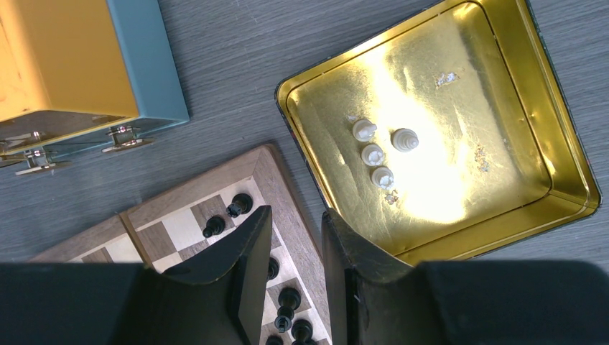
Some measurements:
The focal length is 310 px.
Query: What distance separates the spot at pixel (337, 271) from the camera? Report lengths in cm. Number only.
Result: 8.2
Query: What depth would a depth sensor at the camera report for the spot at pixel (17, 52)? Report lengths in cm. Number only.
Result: 13.3
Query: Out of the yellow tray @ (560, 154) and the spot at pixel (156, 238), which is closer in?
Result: yellow tray @ (560, 154)
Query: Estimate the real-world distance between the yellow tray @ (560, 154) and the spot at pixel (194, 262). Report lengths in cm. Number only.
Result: 26.1
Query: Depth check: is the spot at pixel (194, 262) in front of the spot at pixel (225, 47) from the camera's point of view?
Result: Yes.
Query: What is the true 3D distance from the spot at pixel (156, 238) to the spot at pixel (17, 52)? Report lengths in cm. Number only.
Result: 17.9
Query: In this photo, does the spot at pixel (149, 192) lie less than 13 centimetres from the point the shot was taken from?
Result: No.
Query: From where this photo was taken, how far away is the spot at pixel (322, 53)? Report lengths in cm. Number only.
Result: 25.9
